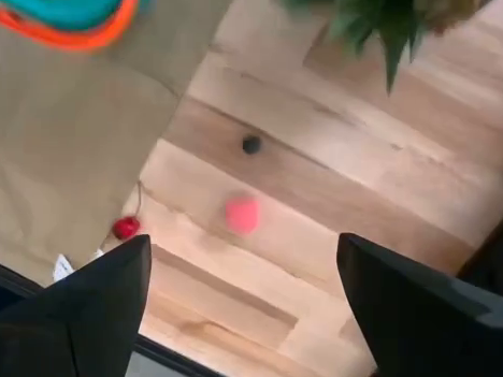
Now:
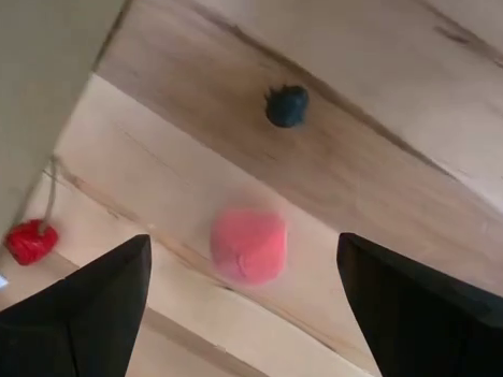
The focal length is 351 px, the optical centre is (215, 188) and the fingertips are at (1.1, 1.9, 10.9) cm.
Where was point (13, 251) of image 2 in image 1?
[116, 233]
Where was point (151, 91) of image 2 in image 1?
[188, 145]
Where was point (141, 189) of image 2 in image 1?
[184, 194]
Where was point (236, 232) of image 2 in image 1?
[234, 211]
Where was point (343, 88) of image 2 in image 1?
[276, 135]
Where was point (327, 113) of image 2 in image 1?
[271, 146]
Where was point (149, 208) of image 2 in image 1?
[189, 204]
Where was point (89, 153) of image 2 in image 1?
[157, 177]
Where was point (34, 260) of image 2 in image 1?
[128, 237]
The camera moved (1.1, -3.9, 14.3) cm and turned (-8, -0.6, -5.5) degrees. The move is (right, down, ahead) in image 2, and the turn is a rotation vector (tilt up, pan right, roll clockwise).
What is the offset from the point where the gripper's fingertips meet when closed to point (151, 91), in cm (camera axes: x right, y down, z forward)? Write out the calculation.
Same point in image 1: (188, 145)
Lens distortion: small
Without the rotation = (188, 145) rotated by (8, 0.6, 5.5) degrees = (198, 92)
Disparity in x = 198 - 151 = 47 px
Pixels from centre = 198 - 215 = -17 px
Depth = (focal length * move right - pixels from centre * move ahead) / disparity = (351 * 1.1 - (-17) * 14.3) / 47 = (386.1 - (-243.1)) / 47 = 629.2 / 47 = 13.4 cm
Right of the camera = (x - centre x) * depth / focal length = (151 - 215) * 13.4 / 351 = -2.4 cm
Down from the camera = (y - centre y) * depth / focal length = (91 - 188) * 13.4 / 351 = -3.7 cm
Offset = (right, down, depth) - fingertips = (-2.4, -3.7, 13.4) - (1.1, 1.9, 10.9) = (-3.5, -5.6, 2.5) cm
Between the fingers? no
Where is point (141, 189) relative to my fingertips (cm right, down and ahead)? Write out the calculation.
Same point in image 1: (184, 194)
Lens distortion: small
Without the rotation = (184, 194) rotated by (8, 0.6, 5.5) degrees = (189, 142)
Disparity in x = 189 - 141 = 48 px
Pixels from centre = 189 - 215 = -26 px
Depth = (focal length * move right - pixels from centre * move ahead) / disparity = (351 * 1.1 - (-26) * 14.3) / 48 = (386.1 - (-371.8)) / 48 = 757.9 / 48 = 15.8 cm
Right of the camera = (x - centre x) * depth / focal length = (141 - 215) * 15.8 / 351 = -3.3 cm
Down from the camera = (y - centre y) * depth / focal length = (189 - 188) * 15.8 / 351 = 0.0 cm
Offset = (right, down, depth) - fingertips = (-3.3, 0.0, 15.8) - (1.1, 1.9, 10.9) = (-4.4, -1.9, 4.9) cm
Between the fingers? no
